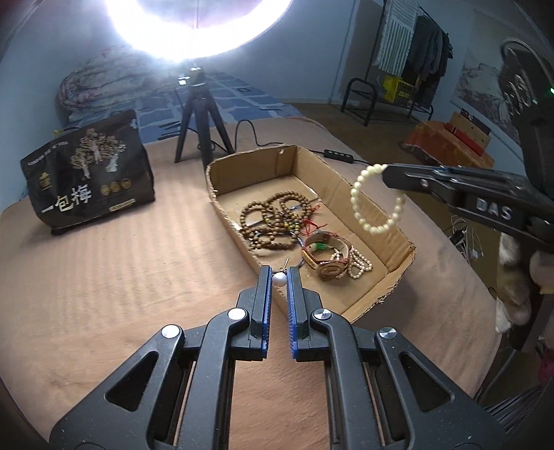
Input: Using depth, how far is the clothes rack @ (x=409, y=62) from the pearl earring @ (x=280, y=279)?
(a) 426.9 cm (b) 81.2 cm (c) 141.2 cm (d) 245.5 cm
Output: (d) 245.5 cm
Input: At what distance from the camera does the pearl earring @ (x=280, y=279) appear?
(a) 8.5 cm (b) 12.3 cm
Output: (b) 12.3 cm
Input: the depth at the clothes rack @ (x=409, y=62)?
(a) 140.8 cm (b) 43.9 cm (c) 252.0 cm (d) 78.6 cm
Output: (a) 140.8 cm
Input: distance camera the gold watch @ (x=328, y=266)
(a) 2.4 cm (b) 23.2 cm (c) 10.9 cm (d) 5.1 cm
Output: (b) 23.2 cm
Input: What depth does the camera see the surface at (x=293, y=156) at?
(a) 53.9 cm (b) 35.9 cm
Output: (b) 35.9 cm
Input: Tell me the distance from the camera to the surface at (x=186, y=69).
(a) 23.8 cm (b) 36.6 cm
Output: (a) 23.8 cm
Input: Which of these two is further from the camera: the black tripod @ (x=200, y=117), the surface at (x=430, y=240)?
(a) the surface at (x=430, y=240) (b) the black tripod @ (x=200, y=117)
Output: (a) the surface at (x=430, y=240)
